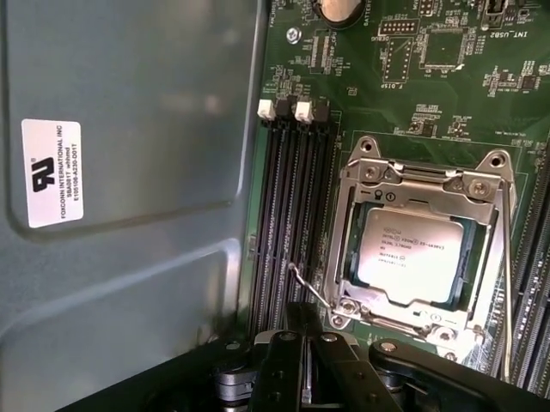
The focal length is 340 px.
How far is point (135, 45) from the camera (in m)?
0.113
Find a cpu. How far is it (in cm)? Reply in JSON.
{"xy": [413, 252], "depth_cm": 15.5}
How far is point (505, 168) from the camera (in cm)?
14.1
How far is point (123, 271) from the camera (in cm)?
12.8
